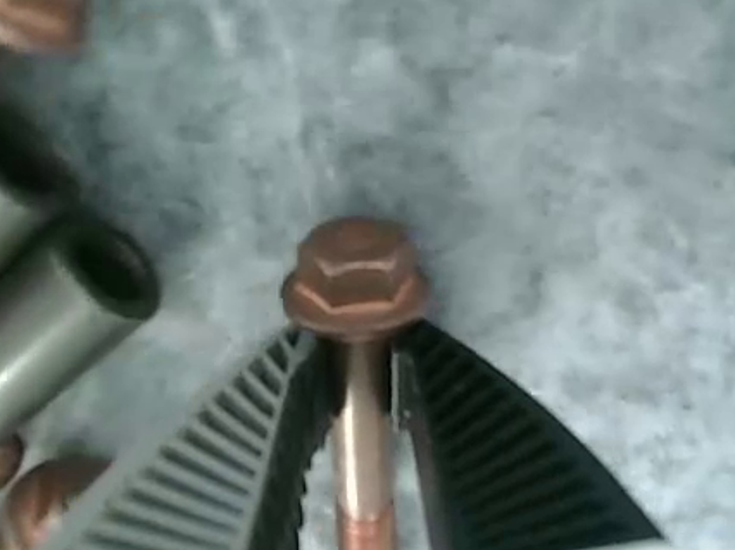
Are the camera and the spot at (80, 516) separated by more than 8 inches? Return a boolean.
False

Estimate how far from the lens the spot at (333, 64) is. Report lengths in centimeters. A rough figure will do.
11

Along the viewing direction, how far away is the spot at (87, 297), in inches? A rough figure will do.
4

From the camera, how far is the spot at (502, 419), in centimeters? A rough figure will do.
10

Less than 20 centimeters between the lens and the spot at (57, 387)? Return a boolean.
True

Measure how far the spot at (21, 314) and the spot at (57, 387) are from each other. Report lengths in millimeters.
13

